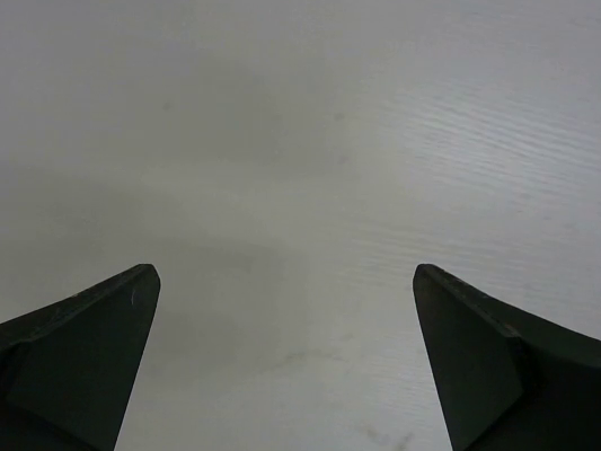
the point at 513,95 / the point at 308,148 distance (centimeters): 12.3
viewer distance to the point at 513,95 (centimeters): 25.4
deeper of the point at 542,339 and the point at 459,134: point at 459,134
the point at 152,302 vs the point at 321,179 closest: point at 152,302
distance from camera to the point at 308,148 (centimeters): 25.2
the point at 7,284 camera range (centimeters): 25.4
